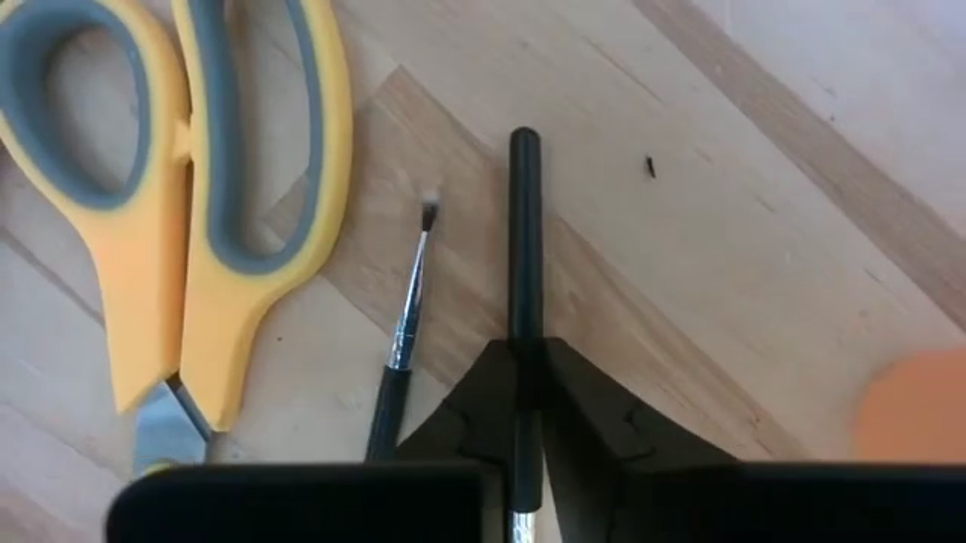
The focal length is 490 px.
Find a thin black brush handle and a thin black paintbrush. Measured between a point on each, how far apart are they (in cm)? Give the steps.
Thin black brush handle: pixel (524, 141), depth: about 9.4 cm
Thin black paintbrush: pixel (394, 386), depth: about 10.2 cm
Gap across the image: about 5.6 cm
Depth gap = 10.2 - 9.4 = 0.8 cm
Straight-line distance = sqrt(gap across the image^2 + depth gap^2) = sqrt(5.6^2 + 0.8^2) = 5.7 cm
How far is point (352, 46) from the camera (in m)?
0.096
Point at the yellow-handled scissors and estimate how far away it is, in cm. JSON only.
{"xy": [192, 288], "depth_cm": 9.3}
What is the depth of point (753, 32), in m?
0.095
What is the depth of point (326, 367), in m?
0.104
